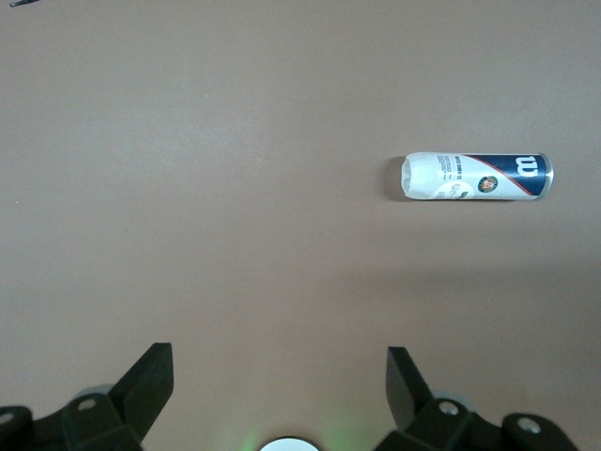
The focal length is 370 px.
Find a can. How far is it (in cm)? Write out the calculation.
Position in the image: (433, 176)
Edges: (401, 176), (552, 176)
Span in pixels = 552 - 401 = 151 px
True span ≈ 22.7 cm
Depth = focal length · true span / span in pixels = 370 · 22.7 / 151 = 55.6 cm
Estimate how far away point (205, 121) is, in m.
0.61
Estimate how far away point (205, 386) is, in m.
0.68
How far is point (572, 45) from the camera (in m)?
0.59
